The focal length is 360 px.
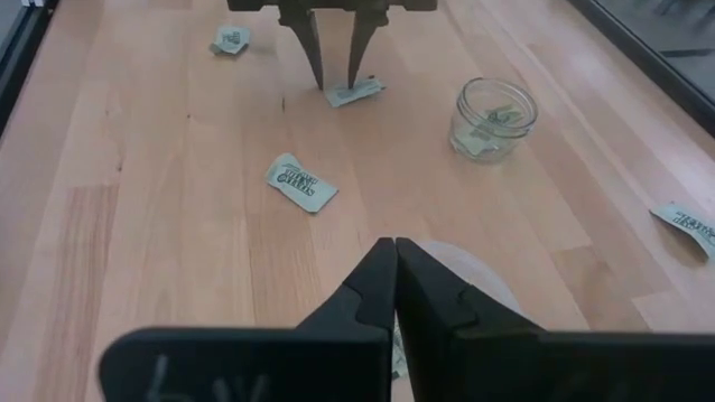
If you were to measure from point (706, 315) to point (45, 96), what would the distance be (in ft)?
1.922

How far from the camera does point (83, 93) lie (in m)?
0.333

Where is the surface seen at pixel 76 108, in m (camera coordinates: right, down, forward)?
(-0.252, -0.083, 0.321)

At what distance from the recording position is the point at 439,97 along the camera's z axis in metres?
0.396

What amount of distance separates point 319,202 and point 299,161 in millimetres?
47

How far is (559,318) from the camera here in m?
0.264

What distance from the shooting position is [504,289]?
21.7 cm

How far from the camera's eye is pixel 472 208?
1.026ft

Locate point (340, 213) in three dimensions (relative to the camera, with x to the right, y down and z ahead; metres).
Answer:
(-0.014, 0.010, 0.292)

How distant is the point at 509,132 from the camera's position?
31.5 cm

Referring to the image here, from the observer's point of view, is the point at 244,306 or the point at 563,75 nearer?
the point at 244,306

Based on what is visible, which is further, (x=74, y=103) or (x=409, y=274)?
(x=74, y=103)

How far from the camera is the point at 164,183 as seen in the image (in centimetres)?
28.7

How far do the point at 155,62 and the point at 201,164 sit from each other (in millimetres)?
152

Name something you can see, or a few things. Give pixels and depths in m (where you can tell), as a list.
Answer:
- jar (492,117): 0.338 m
- cup (491,283)

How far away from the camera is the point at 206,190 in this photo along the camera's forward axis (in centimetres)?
28.8

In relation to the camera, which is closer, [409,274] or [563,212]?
[409,274]

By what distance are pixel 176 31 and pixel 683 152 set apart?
579 millimetres
